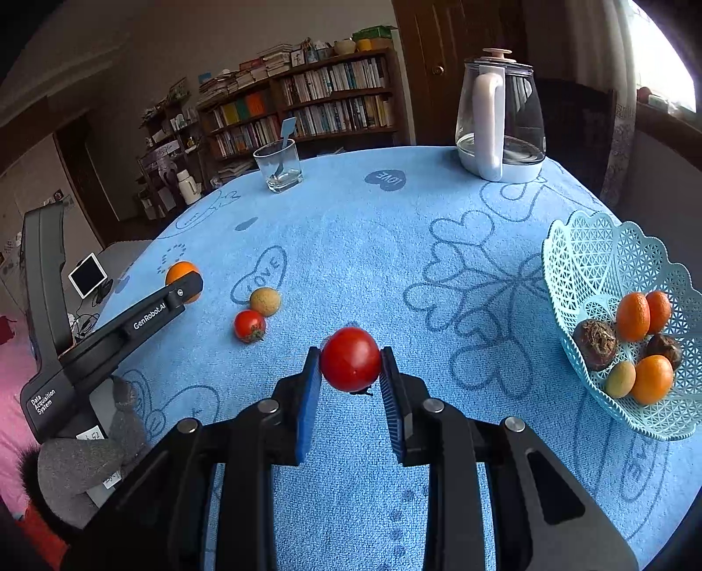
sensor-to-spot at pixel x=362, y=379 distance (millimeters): 110
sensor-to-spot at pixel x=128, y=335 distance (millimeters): 98
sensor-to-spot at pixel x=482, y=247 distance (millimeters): 239
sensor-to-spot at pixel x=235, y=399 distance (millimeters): 179
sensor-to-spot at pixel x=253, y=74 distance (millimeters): 1353
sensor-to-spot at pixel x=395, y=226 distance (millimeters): 285
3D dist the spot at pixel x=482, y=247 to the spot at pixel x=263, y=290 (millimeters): 210
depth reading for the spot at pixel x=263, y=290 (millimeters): 228
